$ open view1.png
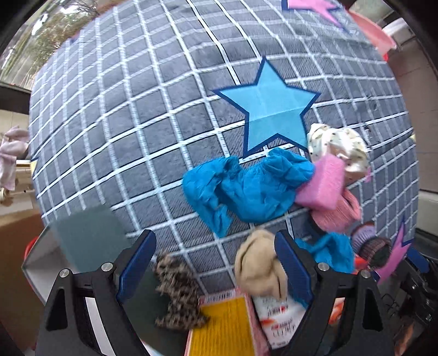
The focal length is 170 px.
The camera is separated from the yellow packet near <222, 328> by 129 mm.
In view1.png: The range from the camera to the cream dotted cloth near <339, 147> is 142 mm.
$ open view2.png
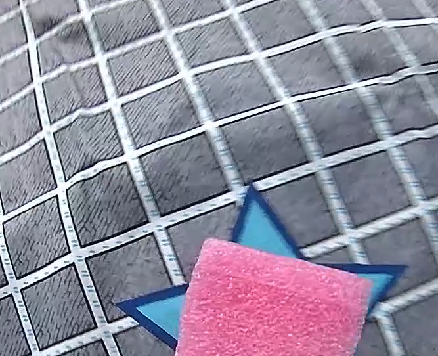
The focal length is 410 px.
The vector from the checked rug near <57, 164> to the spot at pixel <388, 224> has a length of 169 mm.
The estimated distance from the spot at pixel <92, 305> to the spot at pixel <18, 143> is 104 mm.
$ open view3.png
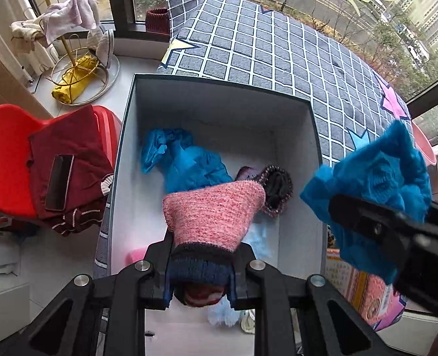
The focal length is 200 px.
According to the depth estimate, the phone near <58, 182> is 415 mm from the camera.
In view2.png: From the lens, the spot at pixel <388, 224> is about 178 mm away.
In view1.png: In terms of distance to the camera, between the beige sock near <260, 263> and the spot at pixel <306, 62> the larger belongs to the spot at pixel <306, 62>.
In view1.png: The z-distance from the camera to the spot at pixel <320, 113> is 172 mm.
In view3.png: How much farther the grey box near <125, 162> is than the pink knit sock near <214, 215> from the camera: 89 mm.
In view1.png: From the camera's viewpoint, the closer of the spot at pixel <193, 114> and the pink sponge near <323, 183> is the pink sponge near <323, 183>.
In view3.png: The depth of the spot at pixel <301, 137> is 233 mm.
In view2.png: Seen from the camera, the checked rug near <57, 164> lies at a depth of 202 mm.
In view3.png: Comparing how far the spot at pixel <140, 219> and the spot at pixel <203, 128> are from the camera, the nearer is the spot at pixel <140, 219>.
